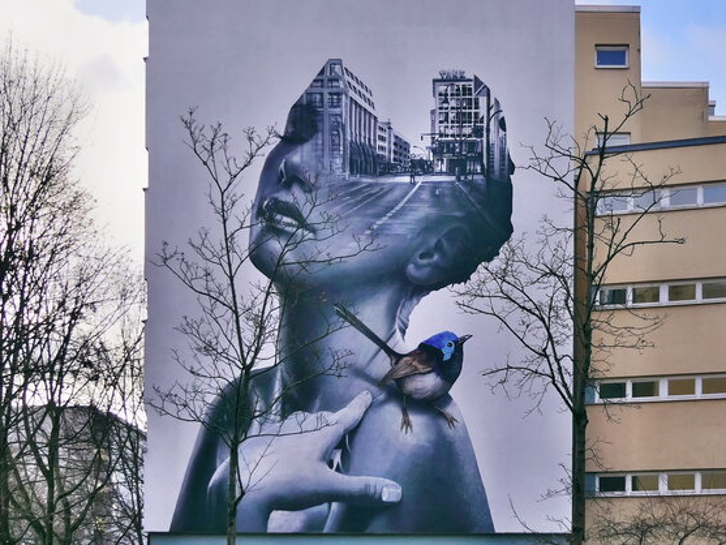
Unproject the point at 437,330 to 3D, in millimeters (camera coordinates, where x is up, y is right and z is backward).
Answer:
(-1493, 1912, -40112)

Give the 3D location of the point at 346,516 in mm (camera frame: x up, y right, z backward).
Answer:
(-6148, -425, -39299)

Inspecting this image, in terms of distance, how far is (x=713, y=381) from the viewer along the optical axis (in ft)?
125

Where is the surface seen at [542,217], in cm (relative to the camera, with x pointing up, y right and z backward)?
(144, 468, -4047)

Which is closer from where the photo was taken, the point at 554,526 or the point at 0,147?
the point at 0,147

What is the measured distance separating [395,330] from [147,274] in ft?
21.5

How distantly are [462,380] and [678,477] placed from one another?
6.02m

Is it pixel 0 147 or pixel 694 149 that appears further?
pixel 694 149

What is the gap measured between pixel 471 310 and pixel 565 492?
5.10 meters

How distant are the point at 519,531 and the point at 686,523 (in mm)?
6027

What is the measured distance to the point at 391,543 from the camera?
3922 cm

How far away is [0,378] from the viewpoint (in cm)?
2345

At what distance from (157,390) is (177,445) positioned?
5.36 ft

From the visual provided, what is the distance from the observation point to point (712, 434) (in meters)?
37.8

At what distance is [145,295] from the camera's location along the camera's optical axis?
42.2 metres

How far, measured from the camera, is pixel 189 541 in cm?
3996

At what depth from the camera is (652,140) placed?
141 feet

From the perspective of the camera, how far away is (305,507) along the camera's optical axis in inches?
1551

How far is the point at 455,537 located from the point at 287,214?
927 cm

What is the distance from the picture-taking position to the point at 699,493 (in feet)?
123
